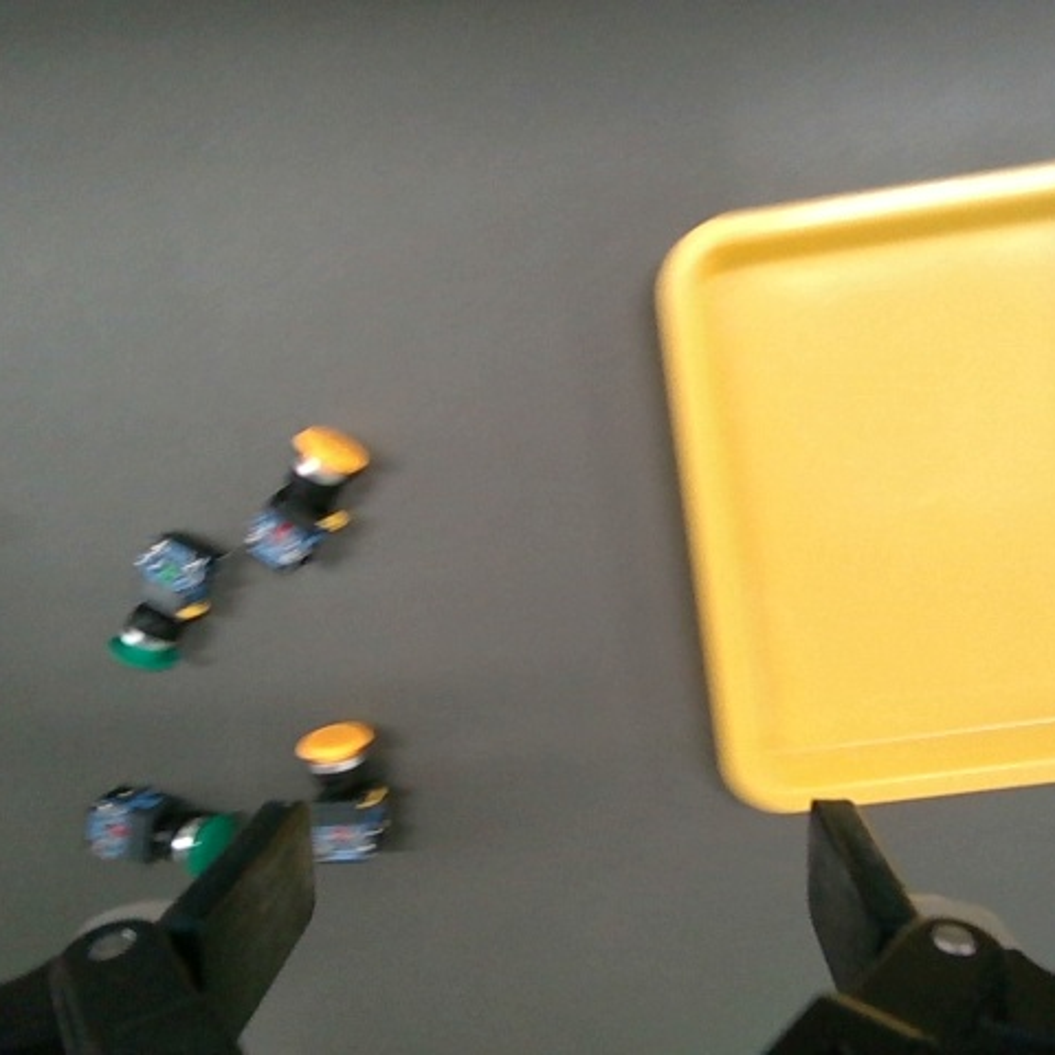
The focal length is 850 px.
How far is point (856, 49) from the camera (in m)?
0.45
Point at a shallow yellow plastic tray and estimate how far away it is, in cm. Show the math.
Pixel: (933, 379)
Endpoints: (913, 187), (988, 787)
Span in the image = sqrt((988 - 913)^2 + (787 - 187)^2) = 605 px
Actual span: about 33.7 cm
Depth = focal length * actual span / span in the image = 850 * 33.7 / 605 = 47.3 cm
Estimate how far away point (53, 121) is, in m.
0.48
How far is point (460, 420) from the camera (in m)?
0.50
